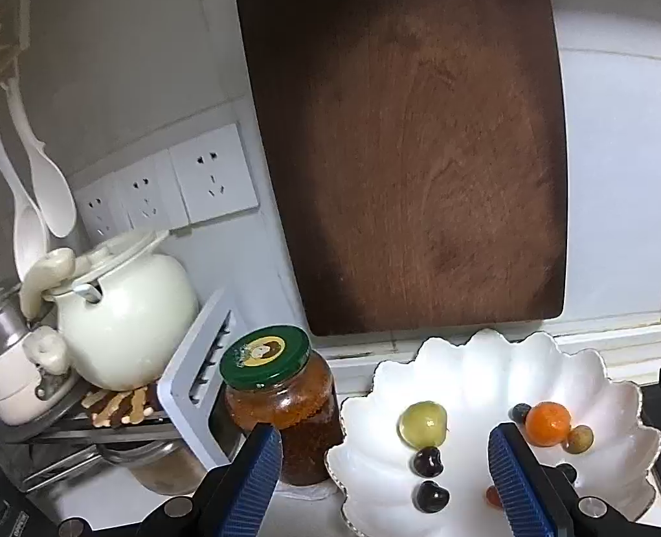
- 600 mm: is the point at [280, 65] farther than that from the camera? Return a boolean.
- false
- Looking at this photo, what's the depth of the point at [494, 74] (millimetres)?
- around 281 mm
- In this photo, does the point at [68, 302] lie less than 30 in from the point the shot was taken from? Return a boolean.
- true
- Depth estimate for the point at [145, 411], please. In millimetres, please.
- around 320 mm
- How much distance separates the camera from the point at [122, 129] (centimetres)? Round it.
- around 39 cm
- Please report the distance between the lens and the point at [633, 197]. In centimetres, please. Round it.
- around 31 cm
